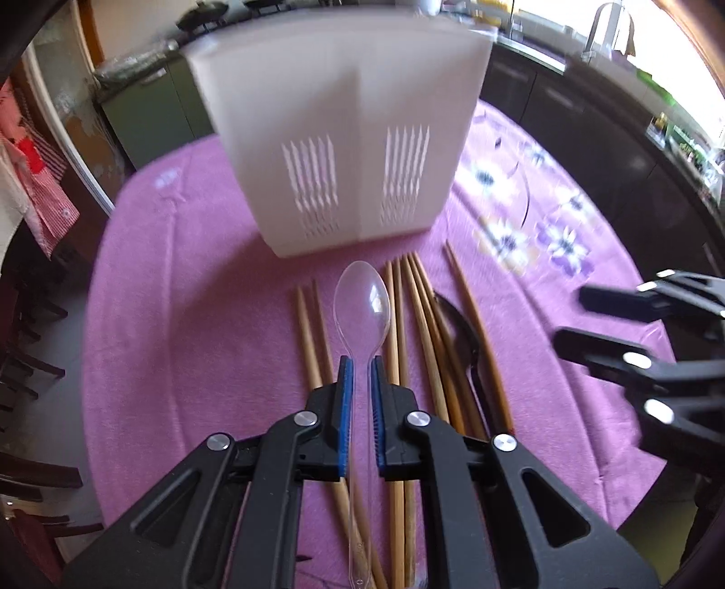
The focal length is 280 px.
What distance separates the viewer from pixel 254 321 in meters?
0.203

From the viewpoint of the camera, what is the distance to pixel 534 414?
16.7cm

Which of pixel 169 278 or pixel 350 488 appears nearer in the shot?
pixel 350 488

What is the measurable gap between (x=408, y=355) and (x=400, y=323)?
0.080 ft

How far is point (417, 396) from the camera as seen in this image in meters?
0.178

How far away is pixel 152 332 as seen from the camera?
0.198 meters

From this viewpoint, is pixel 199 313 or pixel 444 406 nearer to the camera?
pixel 444 406

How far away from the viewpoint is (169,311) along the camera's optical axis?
206mm

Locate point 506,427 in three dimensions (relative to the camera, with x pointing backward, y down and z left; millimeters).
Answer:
(-163, 93, -105)

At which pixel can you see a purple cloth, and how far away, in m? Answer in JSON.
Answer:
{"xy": [190, 281], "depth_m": 0.219}

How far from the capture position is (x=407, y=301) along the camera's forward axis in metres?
0.209

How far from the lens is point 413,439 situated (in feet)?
0.225

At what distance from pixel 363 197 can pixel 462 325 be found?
119mm

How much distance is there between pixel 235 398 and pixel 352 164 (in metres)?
0.178

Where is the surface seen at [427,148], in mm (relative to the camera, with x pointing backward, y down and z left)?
(-158, -96, -44)

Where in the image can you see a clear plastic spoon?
[363, 299]

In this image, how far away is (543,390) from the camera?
0.573 ft

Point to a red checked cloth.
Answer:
[41, 172]

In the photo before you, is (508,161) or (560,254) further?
(508,161)

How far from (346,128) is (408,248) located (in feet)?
0.395
